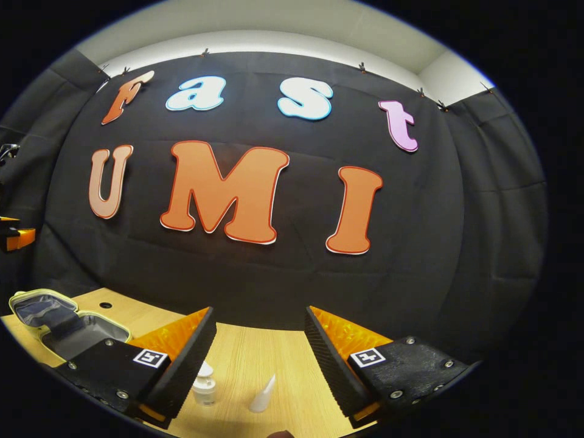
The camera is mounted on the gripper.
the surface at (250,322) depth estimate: 59.1 centimeters.
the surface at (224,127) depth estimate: 51.1 centimeters.
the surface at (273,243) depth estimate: 55.8 centimeters.
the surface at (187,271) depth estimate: 53.4 centimeters.
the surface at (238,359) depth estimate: 40.7 centimeters.
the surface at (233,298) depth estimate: 56.7 centimeters.
